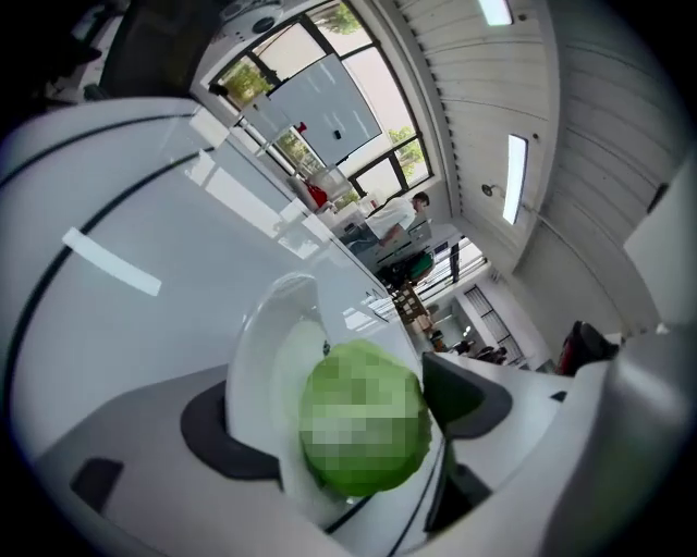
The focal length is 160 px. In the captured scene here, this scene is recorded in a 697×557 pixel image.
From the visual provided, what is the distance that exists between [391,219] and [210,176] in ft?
6.884

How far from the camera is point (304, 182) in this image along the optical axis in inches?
72.09

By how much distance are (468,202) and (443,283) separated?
410.6cm

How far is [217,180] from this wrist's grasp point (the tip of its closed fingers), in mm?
266

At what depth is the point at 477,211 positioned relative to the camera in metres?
2.792

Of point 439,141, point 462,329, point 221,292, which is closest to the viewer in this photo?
point 221,292

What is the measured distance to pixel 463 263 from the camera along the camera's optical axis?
596.0cm

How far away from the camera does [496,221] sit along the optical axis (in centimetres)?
237.8

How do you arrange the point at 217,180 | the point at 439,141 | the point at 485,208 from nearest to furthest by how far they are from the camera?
the point at 217,180, the point at 439,141, the point at 485,208

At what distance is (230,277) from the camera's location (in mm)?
132

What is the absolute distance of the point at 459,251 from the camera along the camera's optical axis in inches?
208.11

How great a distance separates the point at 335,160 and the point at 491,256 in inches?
134.90

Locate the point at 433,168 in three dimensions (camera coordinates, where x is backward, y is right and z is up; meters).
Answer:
(-2.751, 1.679, 2.242)

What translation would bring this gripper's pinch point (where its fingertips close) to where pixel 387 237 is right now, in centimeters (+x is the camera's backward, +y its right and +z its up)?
(-206.5, 48.7, 61.4)

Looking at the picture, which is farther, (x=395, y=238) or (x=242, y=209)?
(x=395, y=238)

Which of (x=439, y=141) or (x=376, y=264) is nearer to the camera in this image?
(x=439, y=141)

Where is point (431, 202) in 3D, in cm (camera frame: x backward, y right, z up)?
(-320.4, 176.9, 166.3)

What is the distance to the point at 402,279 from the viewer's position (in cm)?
405.3

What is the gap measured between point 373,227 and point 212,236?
6.987ft

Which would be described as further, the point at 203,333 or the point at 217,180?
the point at 217,180

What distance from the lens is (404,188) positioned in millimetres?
3100

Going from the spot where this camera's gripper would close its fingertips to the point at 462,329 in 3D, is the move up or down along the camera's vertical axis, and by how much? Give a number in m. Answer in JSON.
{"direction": "down", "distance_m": 2.224}

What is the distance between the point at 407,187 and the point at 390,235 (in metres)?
1.751

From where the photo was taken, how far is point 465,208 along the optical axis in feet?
10.324

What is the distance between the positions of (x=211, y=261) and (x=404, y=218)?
7.177ft

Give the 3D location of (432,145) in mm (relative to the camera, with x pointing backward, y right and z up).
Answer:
(-2246, 1443, 2356)

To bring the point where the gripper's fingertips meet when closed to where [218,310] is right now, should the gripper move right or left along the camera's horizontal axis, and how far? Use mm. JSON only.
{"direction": "left", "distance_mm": 112}
